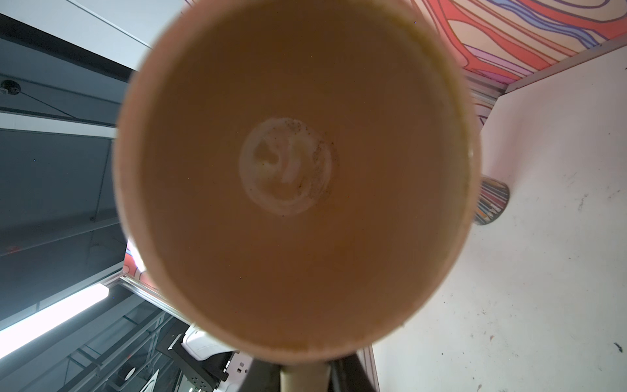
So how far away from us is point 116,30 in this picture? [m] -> 1.489 m
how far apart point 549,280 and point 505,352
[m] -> 0.102 m
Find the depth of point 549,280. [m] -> 0.269 m
